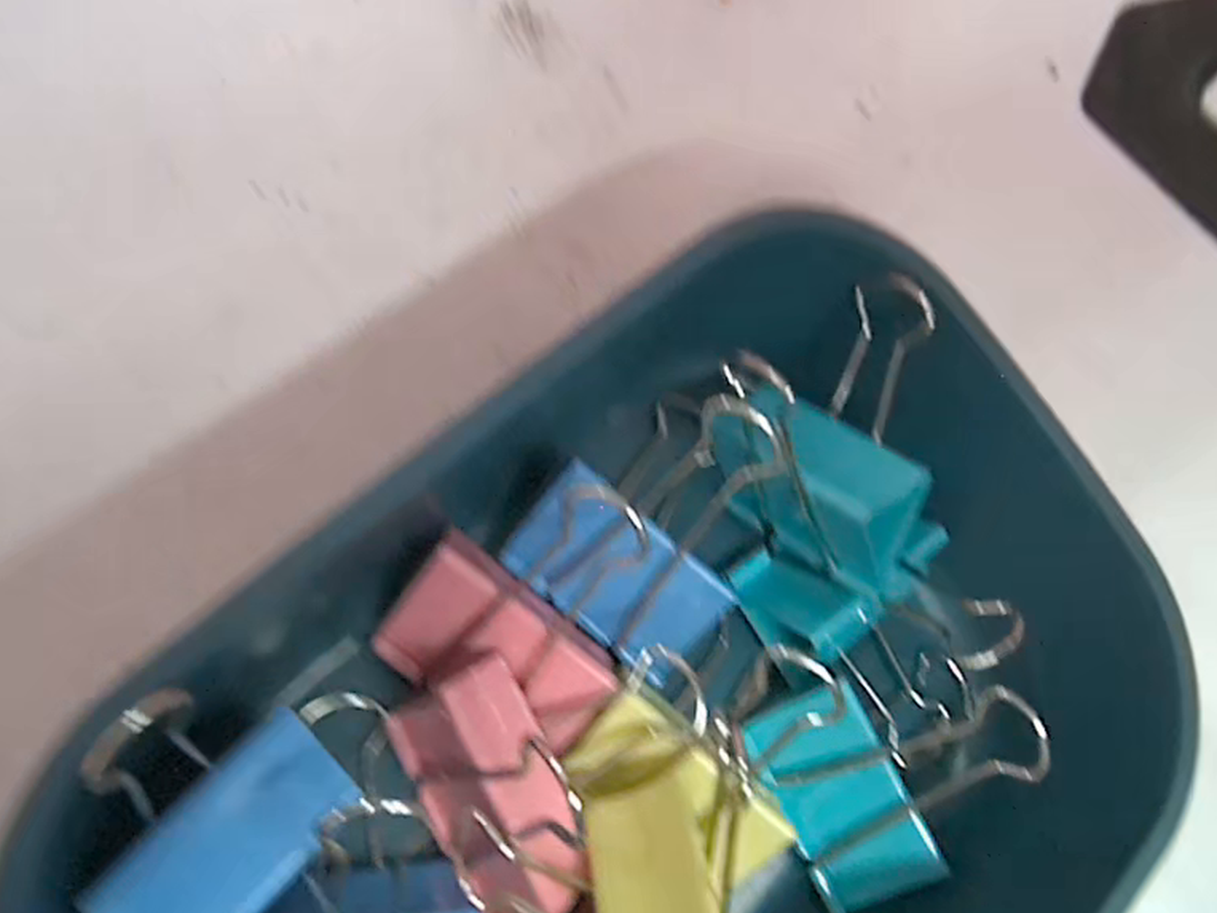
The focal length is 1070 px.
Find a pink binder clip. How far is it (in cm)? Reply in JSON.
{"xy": [463, 610], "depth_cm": 25.0}
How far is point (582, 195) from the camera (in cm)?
30.9
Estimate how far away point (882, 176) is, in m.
0.34
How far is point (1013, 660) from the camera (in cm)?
27.7
